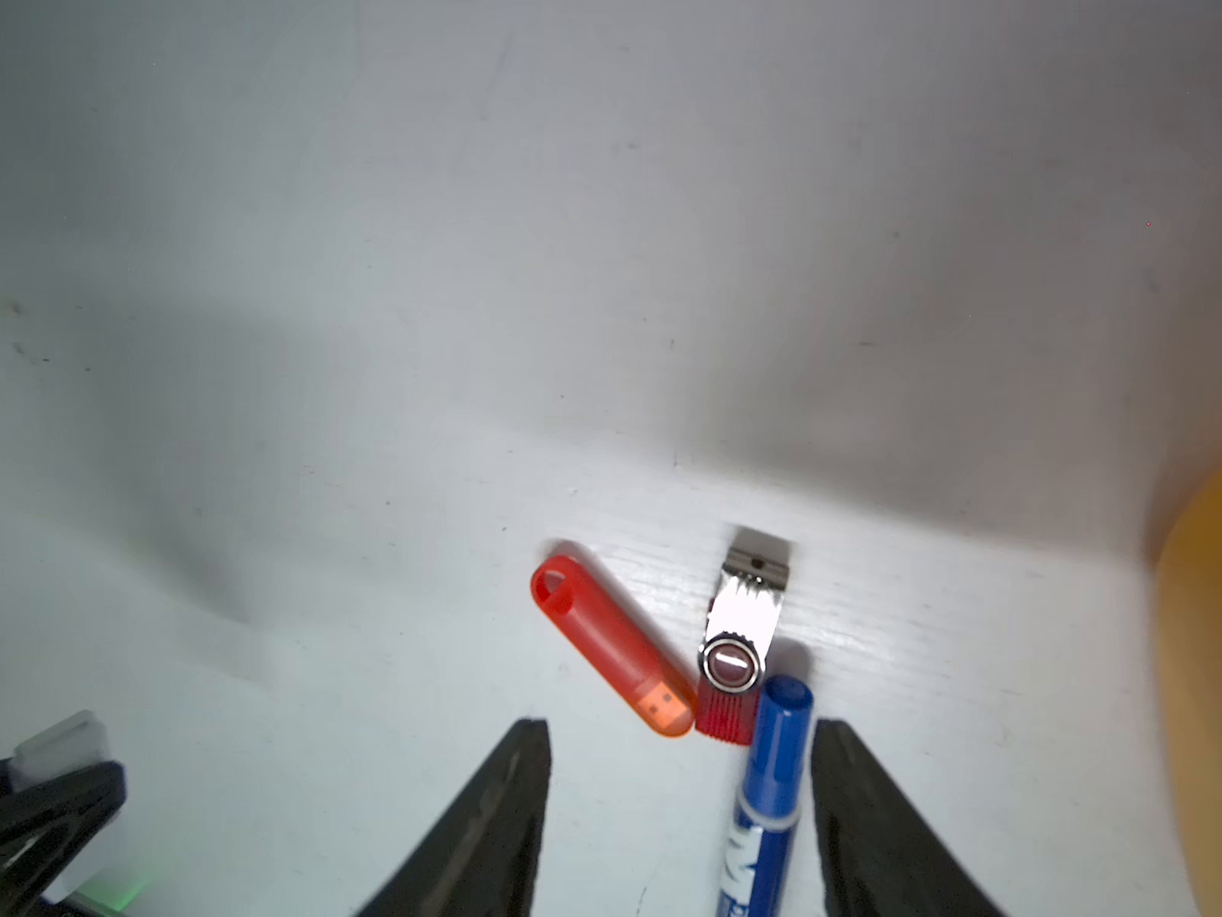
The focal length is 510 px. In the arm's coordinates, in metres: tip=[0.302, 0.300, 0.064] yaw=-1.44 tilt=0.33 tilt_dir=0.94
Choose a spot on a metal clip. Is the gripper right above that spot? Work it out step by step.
Metal clip: at (742, 635)
Going straight down, the gripper lands at: (712, 604)
Gap right in the image ~ 0.009 m
Gap up in the image ~ -0.006 m
Image right, in the arm's axes = (cos(yaw), sin(yaw)) = (cos(-1.44), sin(-1.44)) = (0.130, -0.991)
Image up, in the arm's axes = (-sin(yaw), cos(yaw)) = (0.991, 0.130)
Move = gap right * image right + gap up * image up = 0.009 * (0.130, -0.991) + (-0.006) * (0.991, 0.130) = (-0.005, -0.010) m
New position = tip + move = (0.302, 0.300) + (-0.005, -0.010) = (0.297, 0.290) m
Distance to move = sqrt((-0.005)**2 + (-0.010)**2) = 0.011 m
Lined up (within 0.02 m)? 0.011 < 0.02, so yes
